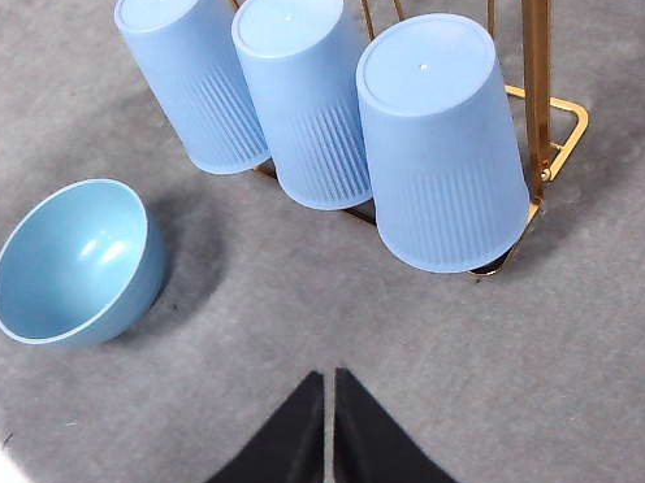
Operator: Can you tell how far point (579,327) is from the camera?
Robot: The camera is 30.8 centimetres from point (579,327).
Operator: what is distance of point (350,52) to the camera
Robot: The camera is 28.1 centimetres from point (350,52).
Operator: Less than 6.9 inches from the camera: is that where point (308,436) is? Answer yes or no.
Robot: yes
